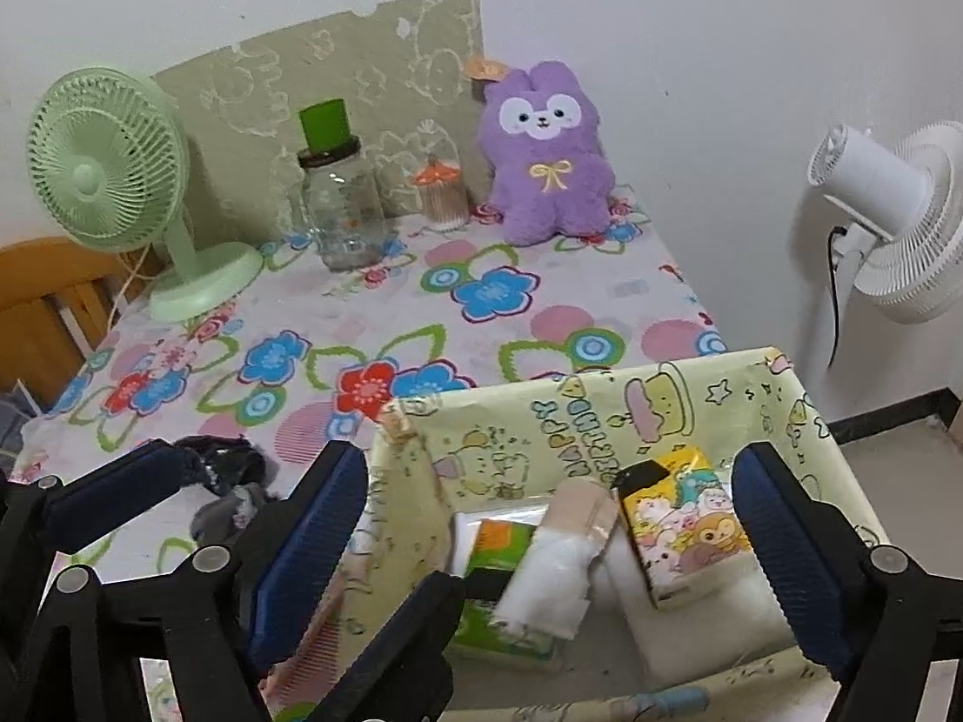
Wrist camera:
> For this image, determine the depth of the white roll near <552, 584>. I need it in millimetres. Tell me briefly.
Looking through the camera, the white roll near <552, 584> is about 205 millimetres away.
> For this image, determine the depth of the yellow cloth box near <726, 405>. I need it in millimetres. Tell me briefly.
Looking through the camera, the yellow cloth box near <726, 405> is about 256 millimetres away.
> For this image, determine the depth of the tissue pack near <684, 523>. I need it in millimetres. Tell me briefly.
Looking through the camera, the tissue pack near <684, 523> is about 219 millimetres away.
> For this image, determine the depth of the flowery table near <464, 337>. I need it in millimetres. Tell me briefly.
Looking through the camera, the flowery table near <464, 337> is about 452 millimetres away.
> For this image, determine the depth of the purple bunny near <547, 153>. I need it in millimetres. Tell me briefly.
Looking through the camera, the purple bunny near <547, 153> is about 555 millimetres away.
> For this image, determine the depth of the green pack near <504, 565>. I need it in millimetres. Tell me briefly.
Looking through the camera, the green pack near <504, 565> is about 233 millimetres away.
